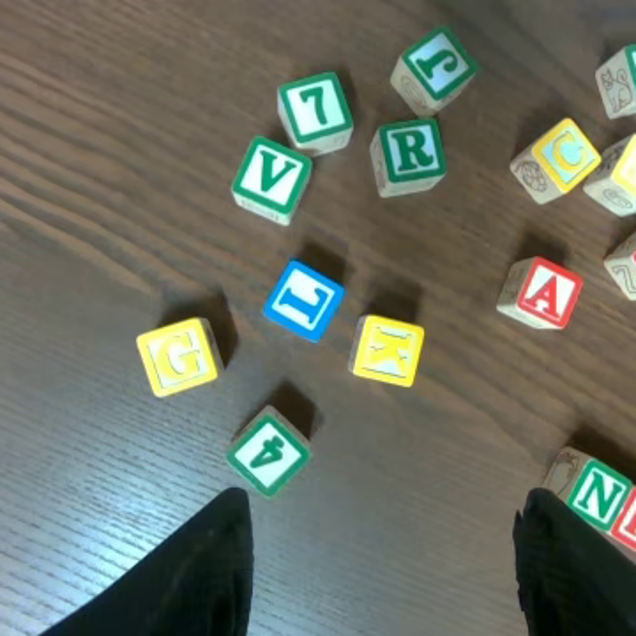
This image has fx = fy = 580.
Once the image is turned upside down by a half-turn rotation, is the yellow cube at (182, 359) on the left or right of the yellow-topped cube at (626, 186)?
right
Which way could the red-lettered wooden cube at (539, 294) slide in the image and risk hitting the blue cube at (308, 297), left or right?
left
Would it be a mistake to describe the yellow cube at (182, 359) as being to the right of the red-lettered wooden cube at (539, 294) in this photo?
yes
If this photo were rotated a quarter turn anticlockwise, which part would the yellow-topped cube at (626, 186) end up in, bottom or top?
top
